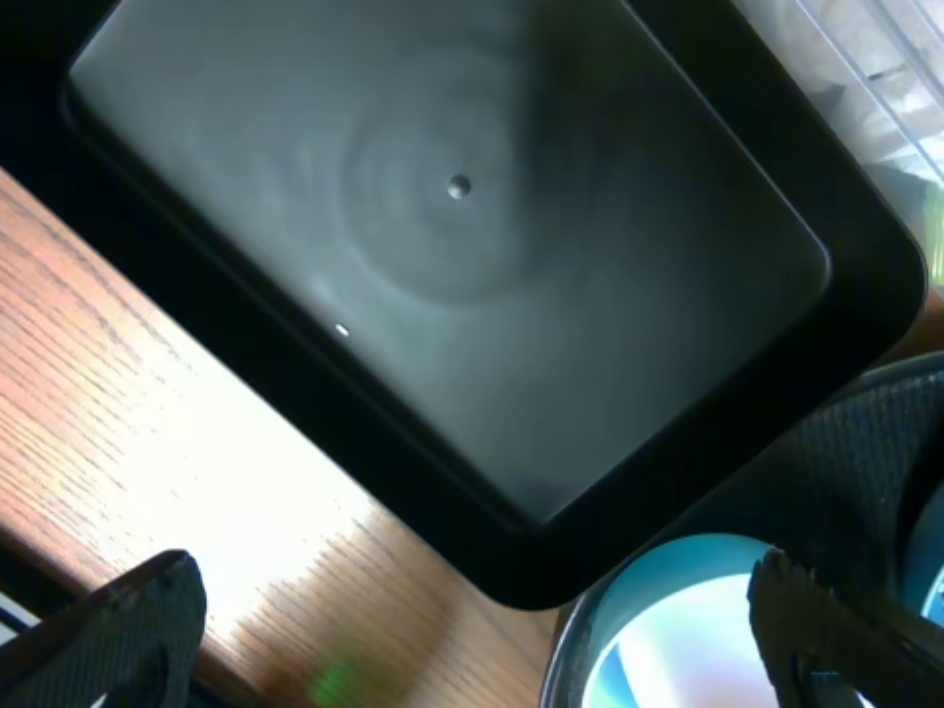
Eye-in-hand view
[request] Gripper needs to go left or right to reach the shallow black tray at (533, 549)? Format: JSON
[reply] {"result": "right"}
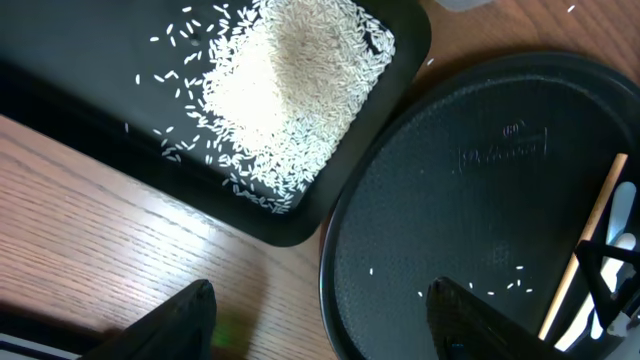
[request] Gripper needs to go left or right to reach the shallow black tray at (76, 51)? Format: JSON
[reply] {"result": "left"}
